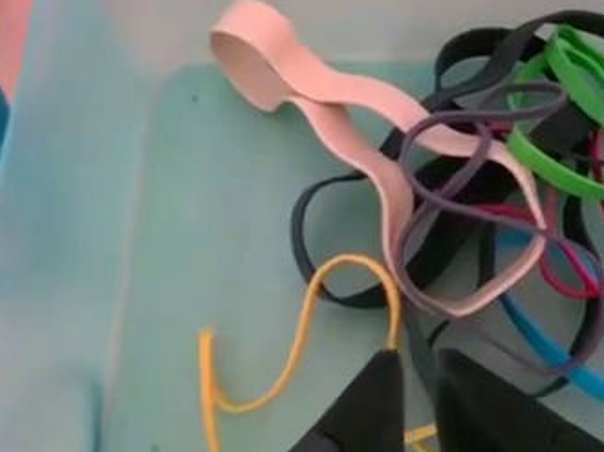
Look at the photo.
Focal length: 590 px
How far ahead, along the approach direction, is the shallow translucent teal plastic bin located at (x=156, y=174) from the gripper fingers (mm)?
122

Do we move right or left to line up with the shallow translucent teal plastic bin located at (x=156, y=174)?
left

